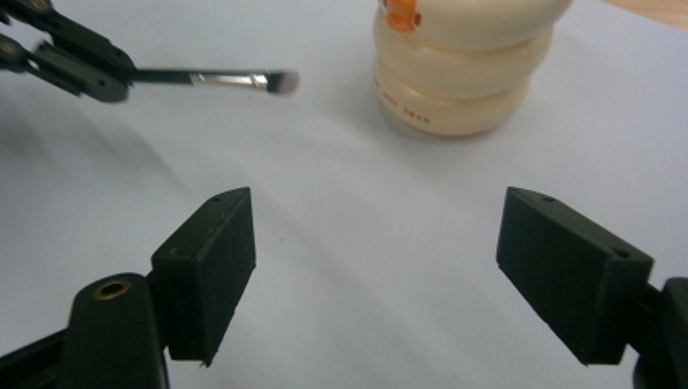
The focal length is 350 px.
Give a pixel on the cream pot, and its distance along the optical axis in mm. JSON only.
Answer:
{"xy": [463, 68], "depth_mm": 183}

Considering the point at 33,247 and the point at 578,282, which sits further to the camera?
the point at 33,247

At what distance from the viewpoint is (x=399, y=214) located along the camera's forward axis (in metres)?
0.21

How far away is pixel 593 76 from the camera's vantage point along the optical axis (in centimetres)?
25.2

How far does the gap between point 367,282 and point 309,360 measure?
0.05m

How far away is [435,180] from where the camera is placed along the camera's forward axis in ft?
0.71

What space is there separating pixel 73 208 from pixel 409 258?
0.21 meters

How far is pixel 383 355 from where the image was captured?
170 mm

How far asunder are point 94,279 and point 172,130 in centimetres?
11.1

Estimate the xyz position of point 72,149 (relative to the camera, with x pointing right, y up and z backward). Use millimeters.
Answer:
(-195, 32, -251)

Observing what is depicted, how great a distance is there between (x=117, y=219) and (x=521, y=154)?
0.844ft

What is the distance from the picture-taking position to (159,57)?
29.9 centimetres

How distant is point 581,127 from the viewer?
0.23 metres

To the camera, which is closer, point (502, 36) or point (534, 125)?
point (502, 36)

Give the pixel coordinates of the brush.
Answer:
(236, 78)

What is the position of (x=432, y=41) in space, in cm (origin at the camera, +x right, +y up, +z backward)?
(4.4, 7.6, -17.4)

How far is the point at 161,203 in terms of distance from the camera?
0.22 m

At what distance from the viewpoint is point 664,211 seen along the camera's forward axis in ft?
0.64

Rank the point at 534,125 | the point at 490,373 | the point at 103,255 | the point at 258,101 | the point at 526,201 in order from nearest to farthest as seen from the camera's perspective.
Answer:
the point at 526,201
the point at 490,373
the point at 103,255
the point at 534,125
the point at 258,101
